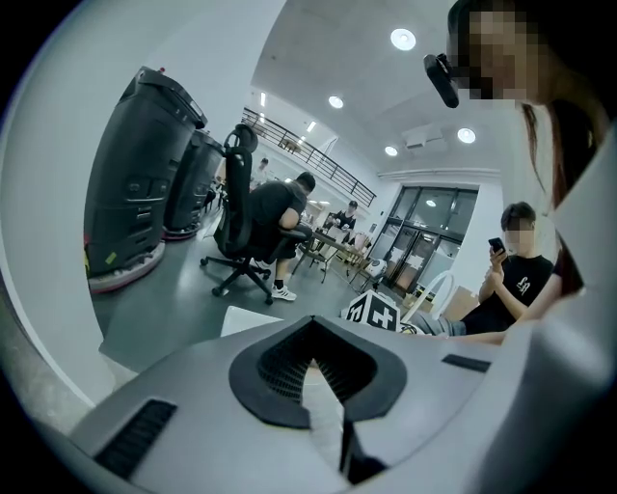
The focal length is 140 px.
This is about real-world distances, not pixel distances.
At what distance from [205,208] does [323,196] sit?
4.681 metres

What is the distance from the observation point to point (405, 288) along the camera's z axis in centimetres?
428.2

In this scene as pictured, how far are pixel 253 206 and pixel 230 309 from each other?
800mm

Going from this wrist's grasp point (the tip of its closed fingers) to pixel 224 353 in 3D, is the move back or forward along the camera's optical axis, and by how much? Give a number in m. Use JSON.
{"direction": "back", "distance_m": 0.052}

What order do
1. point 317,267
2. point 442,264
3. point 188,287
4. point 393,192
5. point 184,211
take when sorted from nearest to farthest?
point 188,287
point 184,211
point 317,267
point 442,264
point 393,192

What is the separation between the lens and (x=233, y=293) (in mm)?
1024

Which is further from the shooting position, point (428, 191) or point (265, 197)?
point (428, 191)

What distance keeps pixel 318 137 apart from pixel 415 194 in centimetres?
495.1

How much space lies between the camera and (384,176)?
19.558 ft

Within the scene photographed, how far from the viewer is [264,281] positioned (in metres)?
1.439

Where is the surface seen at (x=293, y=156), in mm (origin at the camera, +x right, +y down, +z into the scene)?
(-640, -3422, 5138)

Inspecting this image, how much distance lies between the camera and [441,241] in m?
3.824

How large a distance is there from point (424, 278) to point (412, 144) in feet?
14.447

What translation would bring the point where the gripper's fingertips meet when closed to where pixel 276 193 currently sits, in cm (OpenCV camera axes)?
(-24.1, -40.8, 84.8)

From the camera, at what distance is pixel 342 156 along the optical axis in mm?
5839

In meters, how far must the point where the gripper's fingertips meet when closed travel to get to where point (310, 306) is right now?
1.468

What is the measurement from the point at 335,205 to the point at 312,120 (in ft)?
12.780

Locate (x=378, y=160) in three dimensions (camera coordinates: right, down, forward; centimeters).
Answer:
(319.8, -395.4, 591.8)

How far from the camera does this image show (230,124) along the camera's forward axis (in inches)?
86.63

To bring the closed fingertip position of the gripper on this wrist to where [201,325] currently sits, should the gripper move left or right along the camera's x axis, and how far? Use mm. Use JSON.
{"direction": "left", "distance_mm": 601}

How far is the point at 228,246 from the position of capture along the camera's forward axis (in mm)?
877

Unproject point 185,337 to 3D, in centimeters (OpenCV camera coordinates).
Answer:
(-61.2, 45.5, 51.5)

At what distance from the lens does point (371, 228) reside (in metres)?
6.236

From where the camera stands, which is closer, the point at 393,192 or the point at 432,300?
the point at 432,300

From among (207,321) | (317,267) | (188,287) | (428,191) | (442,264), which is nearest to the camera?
(207,321)

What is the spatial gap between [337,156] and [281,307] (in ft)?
21.540

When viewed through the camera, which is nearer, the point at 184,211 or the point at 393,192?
the point at 184,211
